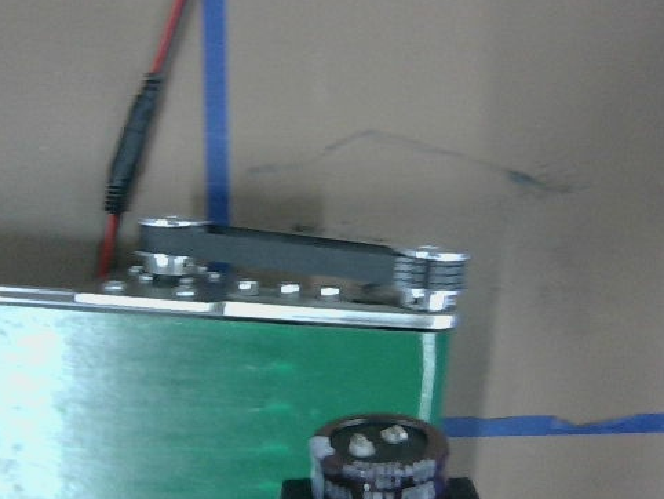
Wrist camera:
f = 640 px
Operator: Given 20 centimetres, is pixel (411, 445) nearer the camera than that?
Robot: yes
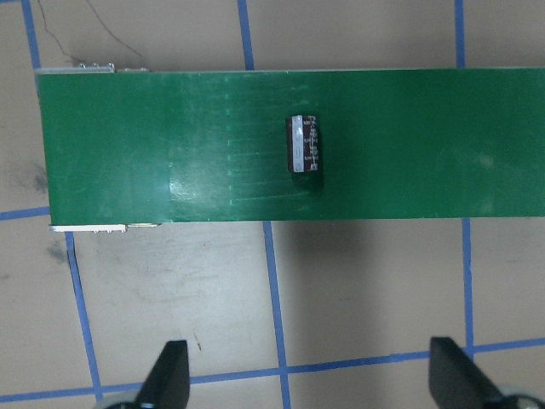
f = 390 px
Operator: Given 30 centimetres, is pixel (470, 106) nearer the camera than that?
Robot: no
